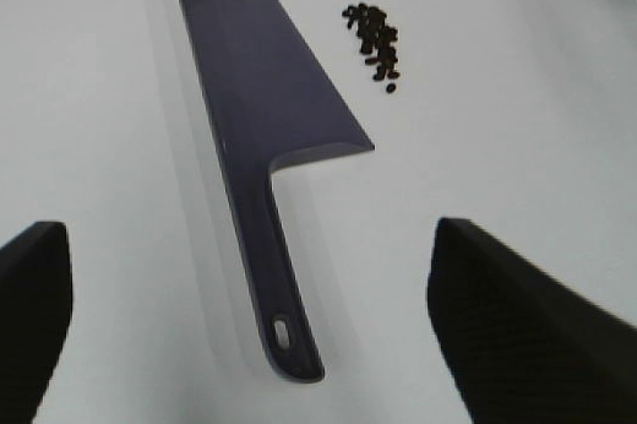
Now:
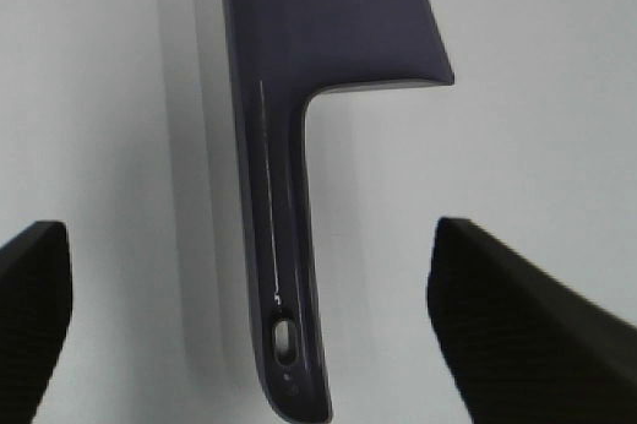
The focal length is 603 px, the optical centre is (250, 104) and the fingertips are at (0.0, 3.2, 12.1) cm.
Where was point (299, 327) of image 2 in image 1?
[292, 320]
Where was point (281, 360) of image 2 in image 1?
[282, 344]
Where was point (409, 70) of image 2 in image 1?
[339, 139]
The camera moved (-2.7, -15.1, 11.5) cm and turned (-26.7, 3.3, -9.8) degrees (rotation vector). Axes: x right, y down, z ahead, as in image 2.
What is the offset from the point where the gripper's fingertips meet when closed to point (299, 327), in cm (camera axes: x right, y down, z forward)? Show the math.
Same point in image 1: (292, 320)
Lens distortion: small
Corrected for the turn = (292, 320) rotated by (26.7, -3.3, 9.8) degrees = (244, 32)
Disparity in y = 32 - 327 = -295 px
Pixels from centre = 32 - 104 = -72 px
Depth = (focal length * move down - pixels from centre * move ahead) / disparity = (603 * (-15.1) - (-72) * 11.5) / (-295) = (-9105.3 - (-828)) / (-295) = -8277.3 / (-295) = 28.1 cm
Right of the camera = (x - centre x) * depth / focal length = (299 - 250) * 28.1 / 603 = 2.3 cm
Down from the camera = (y - centre y) * depth / focal length = (327 - 104) * 28.1 / 603 = 10.4 cm
From the fingertips = (right, down, depth) - fingertips = (2.3, 10.4, 28.1) - (0.0, 3.2, 12.1) = (2.3, 7.2, 16.0) cm
Would the fingertips close on that exact spot? no
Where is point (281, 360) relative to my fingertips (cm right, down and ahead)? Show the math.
Same point in image 1: (282, 344)
Lens distortion: small
Corrected for the turn = (282, 344) rotated by (26.7, -3.3, 9.8) degrees = (231, 51)
Disparity in y = 51 - 360 = -309 px
Pixels from centre = 51 - 104 = -53 px
Depth = (focal length * move down - pixels from centre * move ahead) / disparity = (603 * (-15.1) - (-53) * 11.5) / (-309) = (-9105.3 - (-609.5)) / (-309) = -8495.8 / (-309) = 27.5 cm
Right of the camera = (x - centre x) * depth / focal length = (281 - 250) * 27.5 / 603 = 1.4 cm
Down from the camera = (y - centre y) * depth / focal length = (360 - 104) * 27.5 / 603 = 11.7 cm
From the fingertips = (right, down, depth) - fingertips = (1.4, 11.7, 27.5) - (0.0, 3.2, 12.1) = (1.4, 8.5, 15.4) cm
Would the fingertips close on that exact spot? no
